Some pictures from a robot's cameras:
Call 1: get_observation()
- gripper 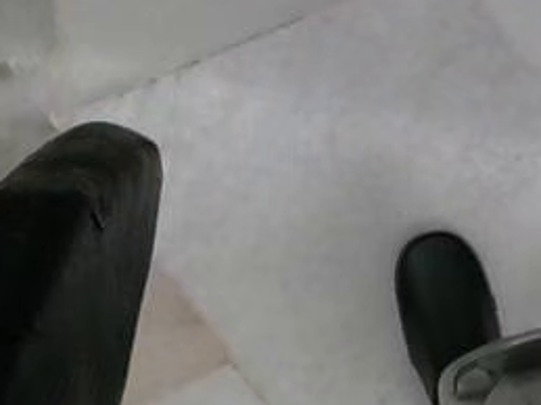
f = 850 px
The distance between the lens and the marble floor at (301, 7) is 65.4 cm.
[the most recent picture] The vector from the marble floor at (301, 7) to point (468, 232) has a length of 21.7 cm.
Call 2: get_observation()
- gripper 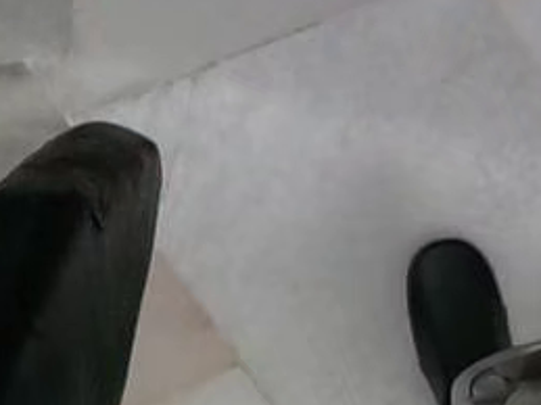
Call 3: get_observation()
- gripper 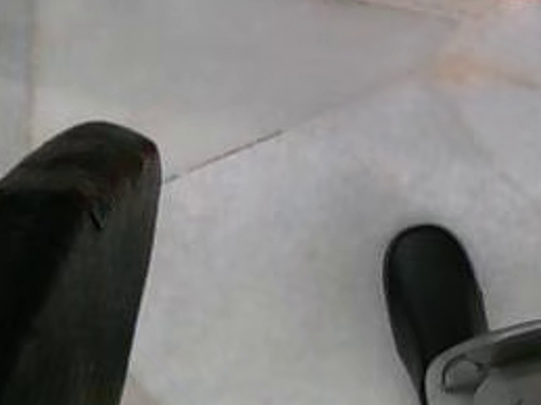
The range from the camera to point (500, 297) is 65.0 cm.
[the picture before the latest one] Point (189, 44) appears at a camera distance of 66.8 cm.
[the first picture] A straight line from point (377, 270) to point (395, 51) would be 16.9 cm long.
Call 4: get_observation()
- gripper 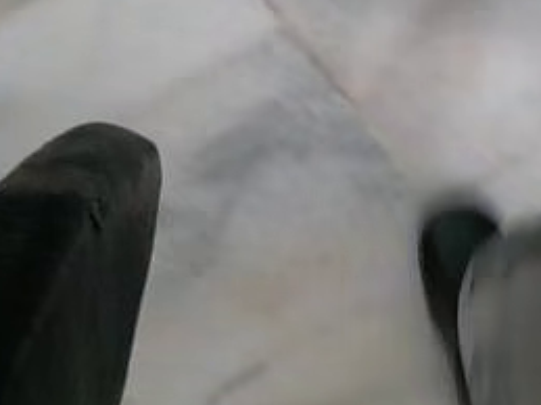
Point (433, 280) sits 63.0 cm from the camera.
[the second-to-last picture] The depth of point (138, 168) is 9.4 cm.
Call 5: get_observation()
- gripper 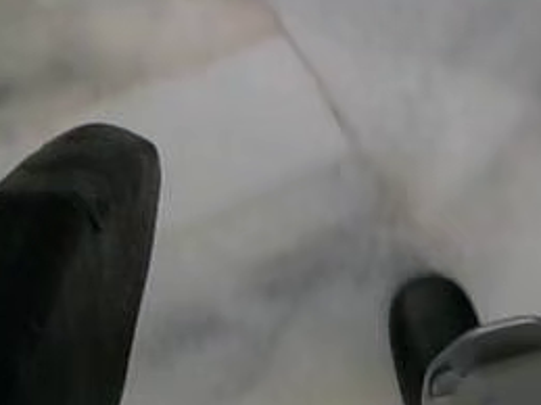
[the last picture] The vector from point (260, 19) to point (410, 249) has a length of 21.3 cm.
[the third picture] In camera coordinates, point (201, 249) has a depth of 67.2 cm.
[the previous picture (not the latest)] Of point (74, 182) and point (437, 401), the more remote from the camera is point (437, 401).
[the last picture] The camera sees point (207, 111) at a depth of 66.7 cm.
